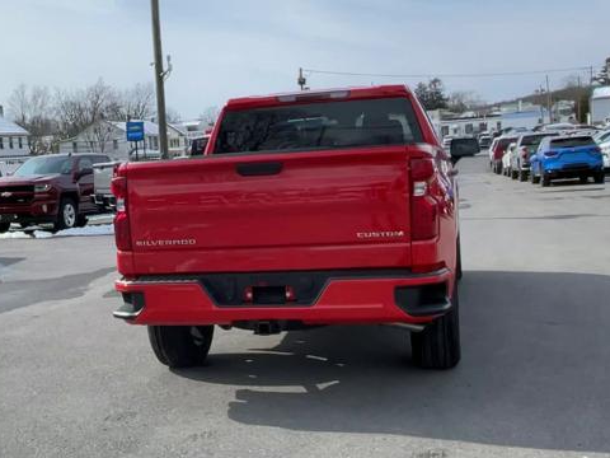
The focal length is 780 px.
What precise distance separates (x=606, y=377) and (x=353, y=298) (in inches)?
75.8

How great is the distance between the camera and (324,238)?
459 cm

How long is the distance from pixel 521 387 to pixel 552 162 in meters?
20.6

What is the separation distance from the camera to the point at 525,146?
97.0ft

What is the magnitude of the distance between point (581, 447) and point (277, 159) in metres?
2.27

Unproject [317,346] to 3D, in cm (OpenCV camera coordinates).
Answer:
(10, 96, 639)

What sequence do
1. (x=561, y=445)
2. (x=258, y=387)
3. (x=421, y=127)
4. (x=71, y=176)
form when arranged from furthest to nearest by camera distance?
(x=71, y=176)
(x=421, y=127)
(x=258, y=387)
(x=561, y=445)

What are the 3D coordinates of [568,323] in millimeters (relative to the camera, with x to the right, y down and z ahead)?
(2280, 819, 6796)

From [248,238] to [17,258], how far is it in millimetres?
9878

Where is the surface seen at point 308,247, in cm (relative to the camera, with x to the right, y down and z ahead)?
(2, 11, 462)

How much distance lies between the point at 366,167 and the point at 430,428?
1519mm

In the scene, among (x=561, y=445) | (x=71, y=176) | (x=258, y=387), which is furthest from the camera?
(x=71, y=176)

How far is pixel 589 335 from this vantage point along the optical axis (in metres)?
6.36

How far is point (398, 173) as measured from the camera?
447cm

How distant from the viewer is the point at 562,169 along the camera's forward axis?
961 inches

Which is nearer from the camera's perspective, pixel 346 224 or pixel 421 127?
pixel 346 224

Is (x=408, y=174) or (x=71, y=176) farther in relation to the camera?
(x=71, y=176)

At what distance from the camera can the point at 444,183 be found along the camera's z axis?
16.6 feet

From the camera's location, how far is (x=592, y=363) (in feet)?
18.2

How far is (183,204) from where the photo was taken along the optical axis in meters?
4.75

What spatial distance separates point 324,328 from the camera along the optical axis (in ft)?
22.9

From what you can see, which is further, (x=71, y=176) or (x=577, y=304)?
(x=71, y=176)

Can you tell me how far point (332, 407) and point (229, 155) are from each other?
168 centimetres
